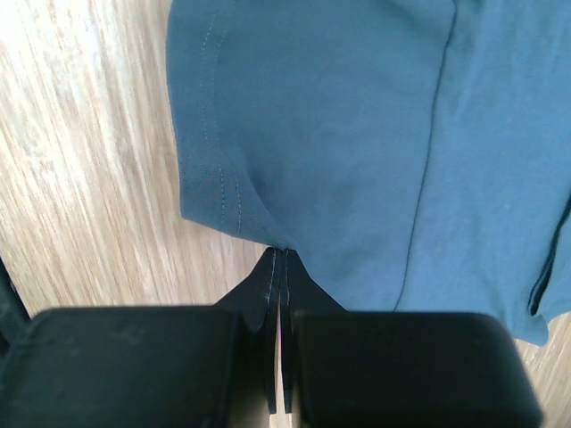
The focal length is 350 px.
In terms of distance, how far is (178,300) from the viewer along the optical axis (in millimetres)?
197

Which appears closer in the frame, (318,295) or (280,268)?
(318,295)

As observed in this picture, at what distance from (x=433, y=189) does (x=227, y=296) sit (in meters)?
0.161

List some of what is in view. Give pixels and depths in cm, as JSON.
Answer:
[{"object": "blue-grey cloth", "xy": [356, 134], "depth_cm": 18.2}]

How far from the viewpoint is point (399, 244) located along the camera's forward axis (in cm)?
21.8

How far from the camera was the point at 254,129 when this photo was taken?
0.552ft

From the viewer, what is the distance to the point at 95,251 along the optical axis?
6.74 inches

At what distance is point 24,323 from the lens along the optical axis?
6.96 inches

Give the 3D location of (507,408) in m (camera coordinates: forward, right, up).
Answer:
(0.029, 0.018, -0.016)

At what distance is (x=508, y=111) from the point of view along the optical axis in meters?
0.200

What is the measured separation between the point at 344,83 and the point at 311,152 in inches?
1.46

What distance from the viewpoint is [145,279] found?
0.608 feet

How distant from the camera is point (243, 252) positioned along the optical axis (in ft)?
0.639

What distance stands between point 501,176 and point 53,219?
25.4 centimetres

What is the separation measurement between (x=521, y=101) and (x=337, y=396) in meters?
0.230

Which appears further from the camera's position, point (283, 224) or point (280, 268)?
point (283, 224)

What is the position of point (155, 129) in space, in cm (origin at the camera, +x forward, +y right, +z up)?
(15.4, -5.8, 3.7)

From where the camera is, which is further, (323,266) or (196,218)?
(323,266)
